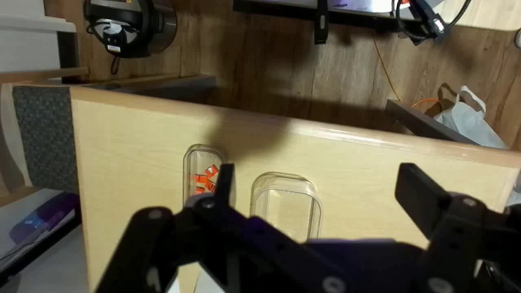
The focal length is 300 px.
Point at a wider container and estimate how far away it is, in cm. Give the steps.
Position in the image: (286, 207)
Endpoints: (250, 200), (321, 211)
Size in the image = sqrt((321 - 250)^2 + (211 - 200)^2) = 72 px
Real size: about 15.2 cm
Depth = focal length * real size / size in the image = 300 * 15.2 / 72 = 63.3 cm
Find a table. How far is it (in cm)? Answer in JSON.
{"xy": [134, 134], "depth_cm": 64.9}
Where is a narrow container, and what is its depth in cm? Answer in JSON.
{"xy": [200, 157], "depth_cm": 63.4}
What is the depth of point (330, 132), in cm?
57.0
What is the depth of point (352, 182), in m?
0.588
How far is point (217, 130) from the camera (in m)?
0.610
